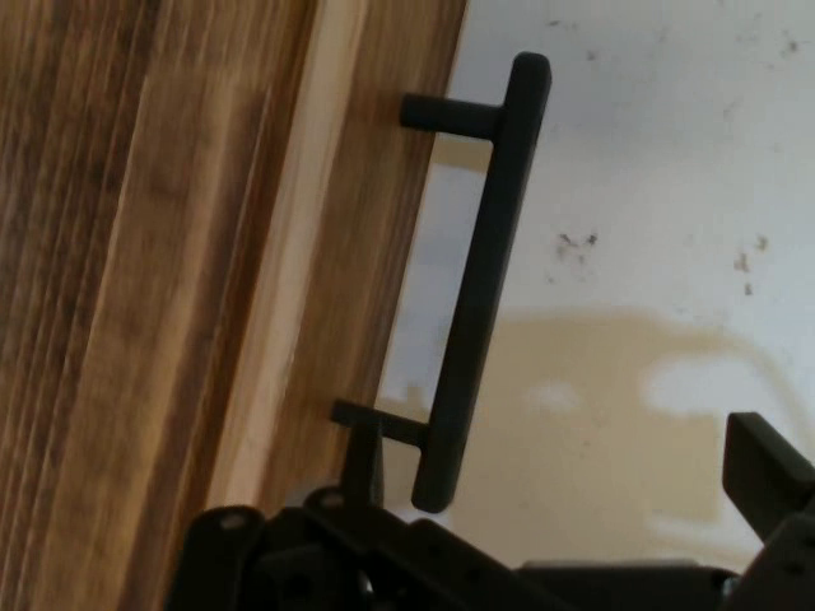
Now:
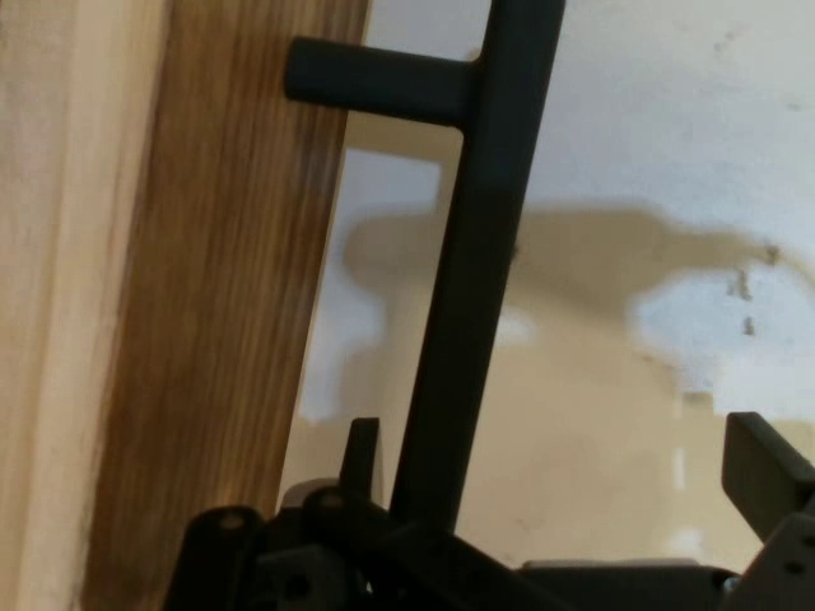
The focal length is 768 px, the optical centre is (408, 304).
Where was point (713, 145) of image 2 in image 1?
[725, 173]
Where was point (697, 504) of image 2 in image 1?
[711, 405]
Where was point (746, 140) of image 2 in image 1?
[746, 170]
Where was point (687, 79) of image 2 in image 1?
[708, 132]
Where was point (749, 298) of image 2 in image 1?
[747, 270]
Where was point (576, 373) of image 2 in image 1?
[632, 318]
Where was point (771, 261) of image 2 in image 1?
[762, 247]
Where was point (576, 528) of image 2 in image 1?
[629, 420]
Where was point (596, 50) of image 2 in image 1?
[650, 113]
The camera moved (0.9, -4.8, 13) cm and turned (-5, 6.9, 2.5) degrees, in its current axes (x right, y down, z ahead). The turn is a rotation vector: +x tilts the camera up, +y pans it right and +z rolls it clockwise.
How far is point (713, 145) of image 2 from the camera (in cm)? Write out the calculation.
In image 1: (725, 173)
Lens distortion: small
Corrected for the turn = (725, 173) rotated by (5, -6.9, -2.5) degrees = (619, 98)
Disparity in x = 619 - 713 = -94 px
Pixels from centre = 619 - 408 = 211 px
Depth = (focal length * move right - pixels from centre * move ahead) / disparity = (768 * 0.9 - 211 * 13) / (-94) = (691.2 - 2743) / (-94) = -2051.8 / (-94) = 21.8 cm
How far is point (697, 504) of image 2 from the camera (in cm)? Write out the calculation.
In image 1: (711, 405)
Lens distortion: small
Corrected for the turn = (711, 405) rotated by (5, -6.9, -2.5) degrees = (609, 324)
Disparity in y = 324 - 504 = -180 px
Pixels from centre = 324 - 304 = 20 px
Depth = (focal length * move down - pixels from centre * move ahead) / disparity = (768 * (-4.8) - 20 * 13) / (-180) = (-3686.4 - 260) / (-180) = -3946.4 / (-180) = 21.9 cm
